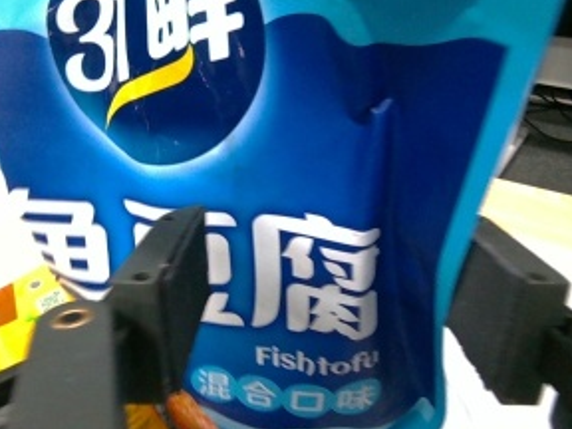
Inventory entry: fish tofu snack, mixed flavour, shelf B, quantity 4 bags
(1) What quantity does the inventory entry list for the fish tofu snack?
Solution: The entry lists a quantity of 4 bags.
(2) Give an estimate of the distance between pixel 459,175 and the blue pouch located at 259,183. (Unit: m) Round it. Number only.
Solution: 0.05
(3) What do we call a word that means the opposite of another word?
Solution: An antonym
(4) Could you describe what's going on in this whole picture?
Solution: A shiny blue snack bag with white Chinese characters fills most of the view, with dark gripper fingers on either side of it. Part of some yellow and orange packaging shows at the lower left, and a pale surface and some dark cables are visible on the right.
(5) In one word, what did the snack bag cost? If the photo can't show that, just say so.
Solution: Unknown
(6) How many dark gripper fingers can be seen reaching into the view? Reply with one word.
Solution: Two
